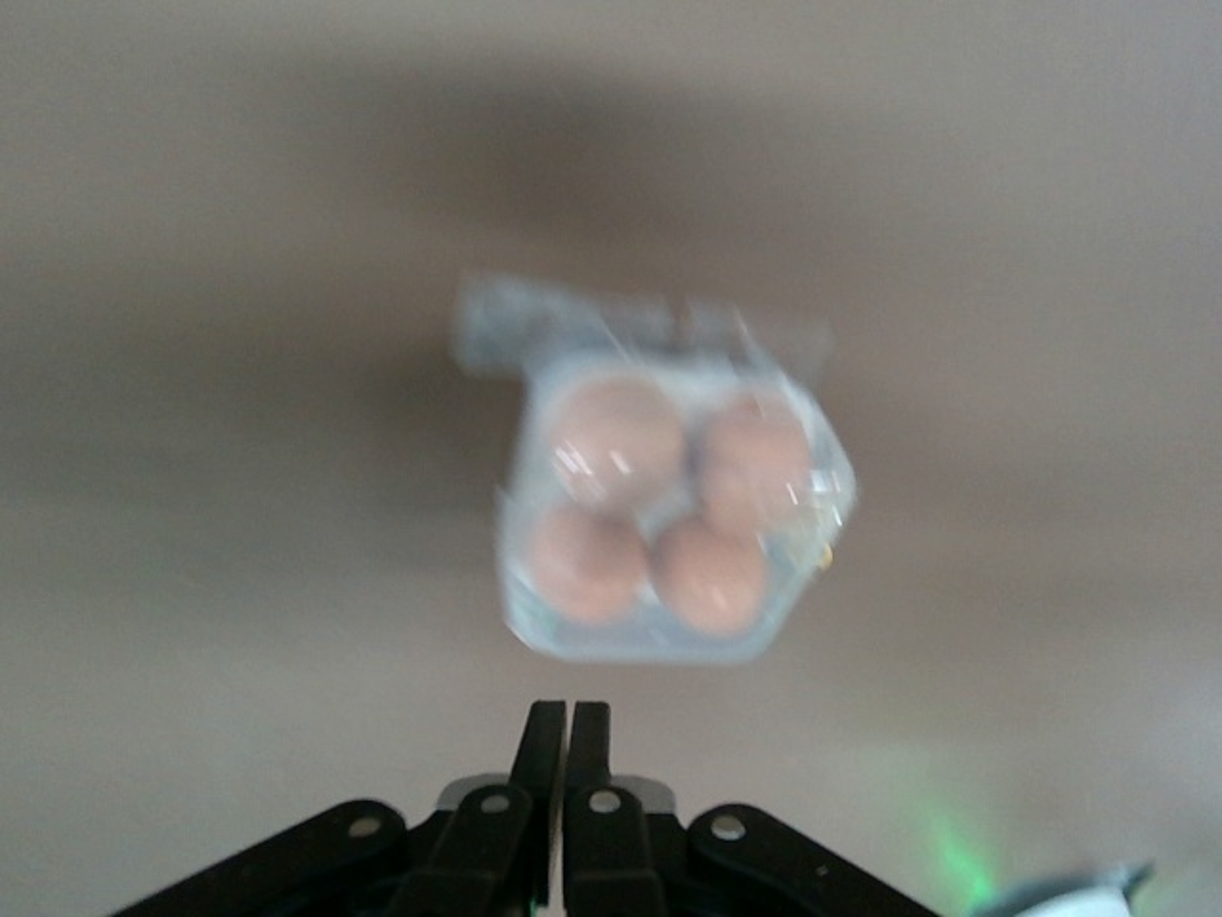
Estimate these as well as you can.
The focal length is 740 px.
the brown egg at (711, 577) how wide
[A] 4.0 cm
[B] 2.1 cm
A
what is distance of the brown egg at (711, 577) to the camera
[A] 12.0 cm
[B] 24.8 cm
B
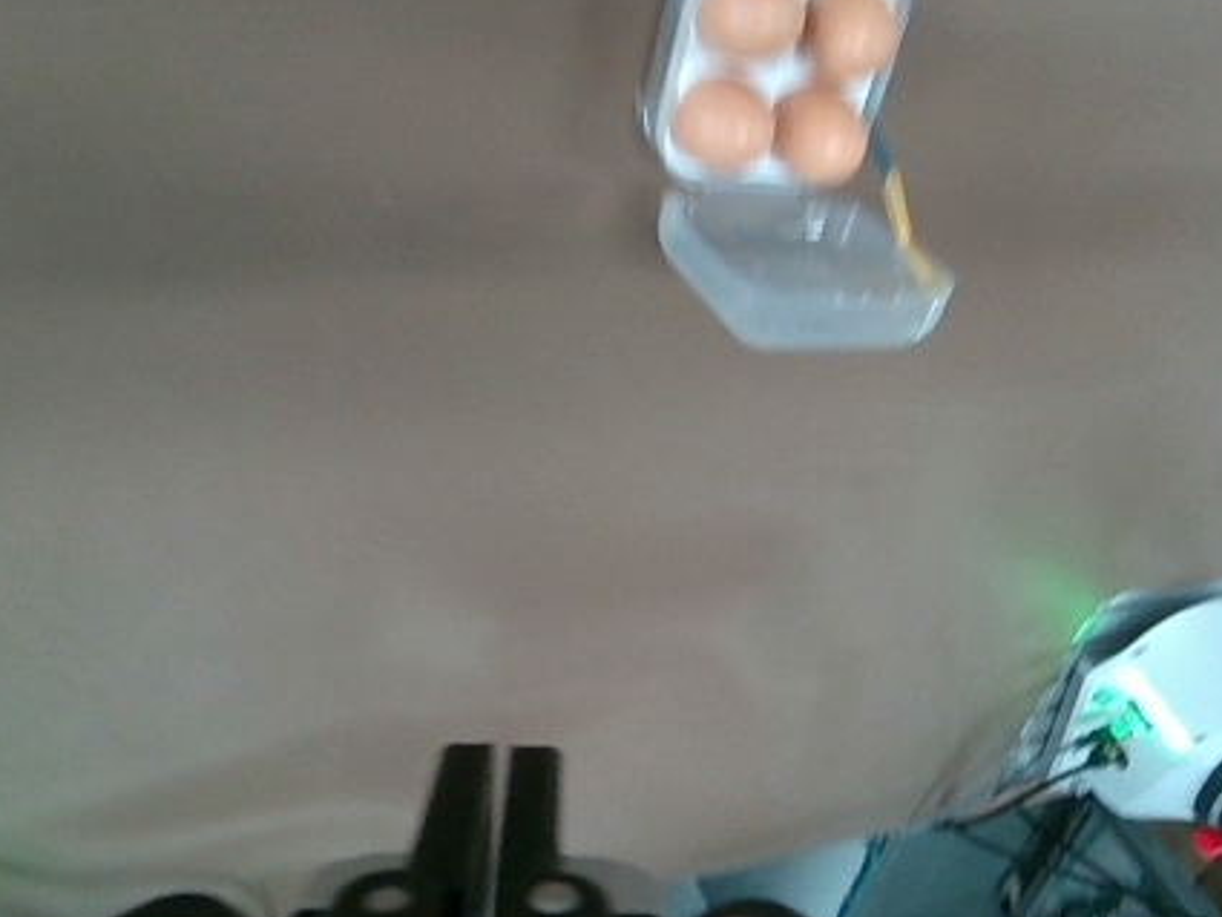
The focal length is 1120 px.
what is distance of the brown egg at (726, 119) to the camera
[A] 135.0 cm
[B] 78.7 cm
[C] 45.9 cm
C
